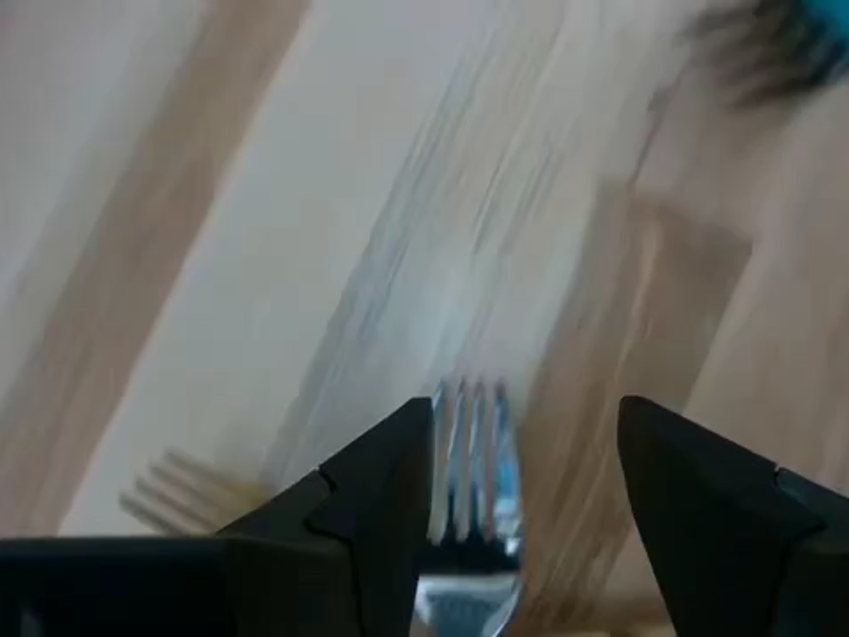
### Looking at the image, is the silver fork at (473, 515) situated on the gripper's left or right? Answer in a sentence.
To bring the tool in line with the silver fork at (473, 515), nudge it left.

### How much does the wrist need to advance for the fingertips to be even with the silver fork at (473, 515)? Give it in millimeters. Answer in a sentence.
Projected onto the approach axis, the distance from the fingertips to the silver fork at (473, 515) comes to 13 mm.

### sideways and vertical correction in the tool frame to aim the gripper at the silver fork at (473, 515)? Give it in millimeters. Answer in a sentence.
To center the silver fork at (473, 515) on the tool axis, the gripper moves 11 mm to the left and 32 mm down.

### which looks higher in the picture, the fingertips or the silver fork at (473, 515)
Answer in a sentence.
In the picture, the fingertips appear higher than the silver fork at (473, 515).

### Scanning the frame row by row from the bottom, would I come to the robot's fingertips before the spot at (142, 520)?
No.

